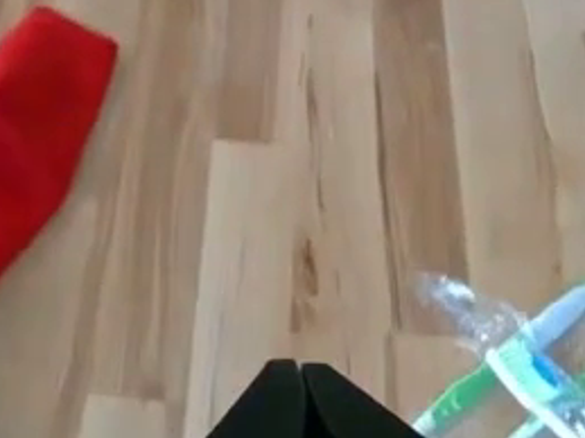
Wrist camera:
- From where the camera is, is the surface at (197,335) the more distant one compared to the surface at (418,224)? Format: JSON
- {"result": false}
- Estimate the distance between the camera and the surface at (147,281). Measure in meters. Format: JSON
- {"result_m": 0.341}
- Of the two, the surface at (414,68) and the surface at (556,346), which one is farther back? Format: JSON
- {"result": "surface at (414,68)"}
- Estimate the distance between the camera and the surface at (44,197). Measure in meters. Format: JSON
- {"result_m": 0.348}
- How far off is the surface at (556,346) from the surface at (432,213) in meters? Format: JSON
- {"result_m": 0.089}
- What distance separates the surface at (432,213) from the camera in meters? Format: JSON
- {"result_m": 0.386}
